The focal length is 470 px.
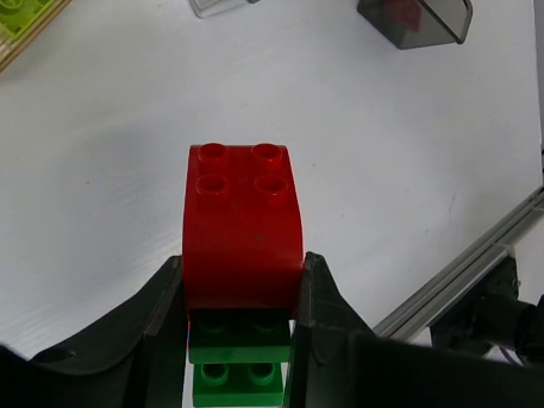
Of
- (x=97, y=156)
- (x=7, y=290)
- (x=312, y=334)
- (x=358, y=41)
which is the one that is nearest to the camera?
(x=312, y=334)

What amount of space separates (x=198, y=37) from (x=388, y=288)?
32.5cm

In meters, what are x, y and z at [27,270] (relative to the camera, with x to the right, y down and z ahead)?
(-0.150, 0.041, 0.276)

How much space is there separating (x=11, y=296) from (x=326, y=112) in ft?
0.946

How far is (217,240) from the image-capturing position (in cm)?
12.3

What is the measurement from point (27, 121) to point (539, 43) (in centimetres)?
70.3

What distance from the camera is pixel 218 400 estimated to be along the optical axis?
13.8 cm

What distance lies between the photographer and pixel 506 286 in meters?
0.645

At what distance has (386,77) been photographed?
46.3 centimetres

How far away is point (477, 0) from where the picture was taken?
1.786ft

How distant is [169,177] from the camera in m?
0.330

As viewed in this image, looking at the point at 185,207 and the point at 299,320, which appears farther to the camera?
the point at 185,207

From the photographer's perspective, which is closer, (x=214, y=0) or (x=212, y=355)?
(x=212, y=355)

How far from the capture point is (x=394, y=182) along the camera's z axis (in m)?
0.490

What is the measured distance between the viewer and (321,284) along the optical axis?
0.116 metres

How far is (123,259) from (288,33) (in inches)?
8.71

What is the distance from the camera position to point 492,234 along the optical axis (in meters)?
0.634

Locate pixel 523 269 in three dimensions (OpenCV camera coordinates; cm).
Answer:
(35.7, 9.4, 68.1)

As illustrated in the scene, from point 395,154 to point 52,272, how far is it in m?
0.344

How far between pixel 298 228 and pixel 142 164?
21.4 cm

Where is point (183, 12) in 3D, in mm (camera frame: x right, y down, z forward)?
(-61, -133, 323)

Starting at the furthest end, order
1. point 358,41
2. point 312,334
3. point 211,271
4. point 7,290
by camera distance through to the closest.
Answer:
point 358,41 → point 7,290 → point 211,271 → point 312,334

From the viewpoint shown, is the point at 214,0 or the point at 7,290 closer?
the point at 7,290
